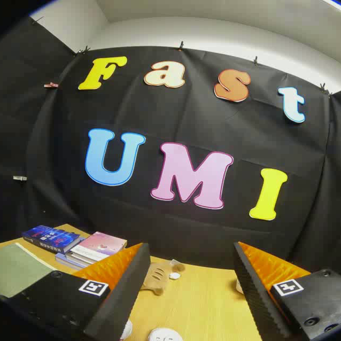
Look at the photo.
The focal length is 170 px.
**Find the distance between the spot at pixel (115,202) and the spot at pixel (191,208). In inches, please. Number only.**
15.8

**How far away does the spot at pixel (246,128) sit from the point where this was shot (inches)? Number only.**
32.2

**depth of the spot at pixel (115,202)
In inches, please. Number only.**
34.9

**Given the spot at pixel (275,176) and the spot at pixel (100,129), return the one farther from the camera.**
spot at pixel (100,129)

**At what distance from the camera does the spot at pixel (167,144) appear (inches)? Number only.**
33.7

